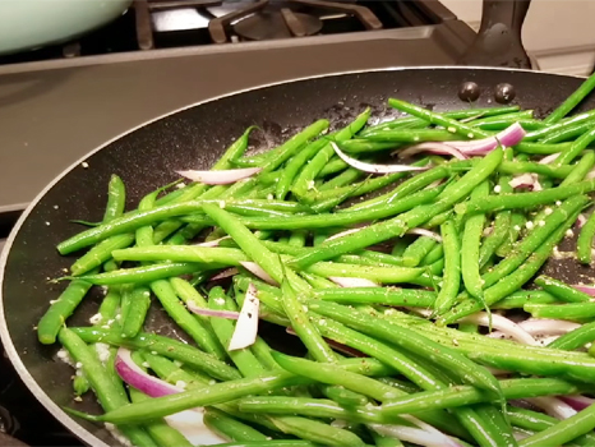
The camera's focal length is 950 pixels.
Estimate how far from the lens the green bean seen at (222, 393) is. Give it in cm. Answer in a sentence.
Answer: The depth of the green bean seen at (222, 393) is 31.0 cm.
